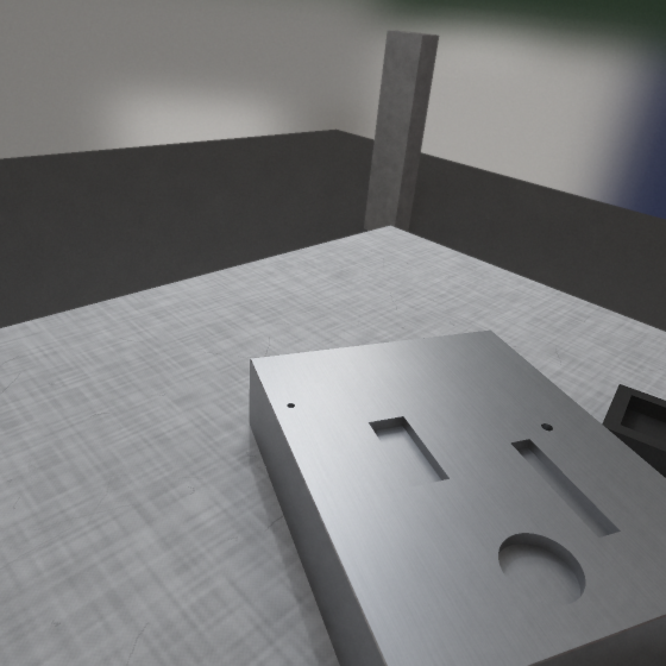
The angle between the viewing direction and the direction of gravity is 61°.
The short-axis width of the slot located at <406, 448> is 2 cm.
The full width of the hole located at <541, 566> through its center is 3 cm.
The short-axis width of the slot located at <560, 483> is 1 cm.
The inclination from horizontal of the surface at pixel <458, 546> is 0°.
